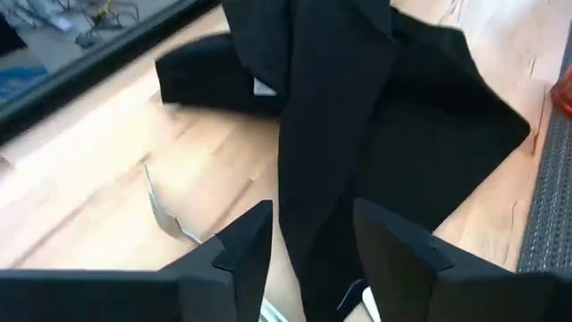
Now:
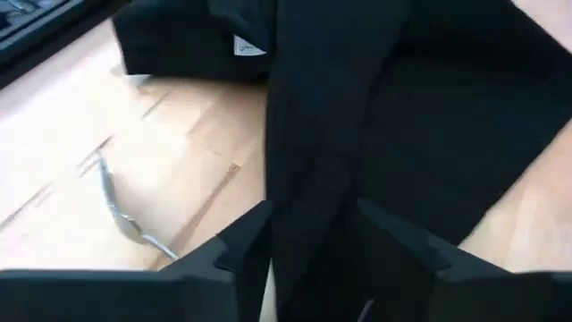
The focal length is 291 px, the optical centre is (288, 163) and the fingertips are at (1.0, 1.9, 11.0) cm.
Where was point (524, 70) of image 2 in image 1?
[475, 112]
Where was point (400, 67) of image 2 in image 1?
[385, 109]
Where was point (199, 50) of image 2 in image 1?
[224, 89]
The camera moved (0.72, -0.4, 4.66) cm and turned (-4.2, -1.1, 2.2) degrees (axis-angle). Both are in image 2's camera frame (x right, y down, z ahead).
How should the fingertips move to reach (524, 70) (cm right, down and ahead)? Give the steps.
In image 1: (475, 112)
Lens distortion: small
Corrected for the turn = (475, 112) rotated by (4.2, 1.1, -2.2) degrees = (484, 81)
Parallax in x = 484 - 524 = -40 px
Pixels from centre = 484 - 288 = 196 px
Depth = (focal length · move right - pixels from centre · move ahead) / parallax = (291 · 0.72 - 196 · 4.66) / (-40) = (209.52 - 913.36) / (-40) = -703.84 / (-40) = 17.6 cm
Right of the camera ≈ 14.5 cm
Down from the camera ≈ -5.8 cm
From the fingertips = (right, down, depth) - fingertips = (14.5, -5.8, 17.6) - (1.0, 1.9, 11.0) = (13.5, -7.7, 6.6) cm
Would the fingertips close on that exact spot? no
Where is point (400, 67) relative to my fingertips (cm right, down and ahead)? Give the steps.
In image 1: (385, 109)
Lens distortion: small
Corrected for the turn = (385, 109) rotated by (4.2, 1.1, -2.2) degrees = (390, 82)
Parallax in y = 82 - 67 = 15 px
Pixels from centre = 82 - 163 = -81 px
Depth = (focal length · move down - pixels from centre · move ahead) / parallax = (291 · (-0.4) - (-81) · 4.66) / 15 = (-116.4 - (-377.46)) / 15 = 261.06 / 15 = 17.4 cm
Right of the camera = (x - centre x) · depth / focal length = (400 - 288) · 17.4 / 291 = 6.7 cm
Down from the camera = (y - centre y) · depth / focal length = (67 - 163) · 17.4 / 291 = -5.7 cm
From the fingertips = (right, down, depth) - fingertips = (6.7, -5.7, 17.4) - (1.0, 1.9, 11.0) = (5.7, -7.6, 6.4) cm
Would the fingertips close on that exact spot? no
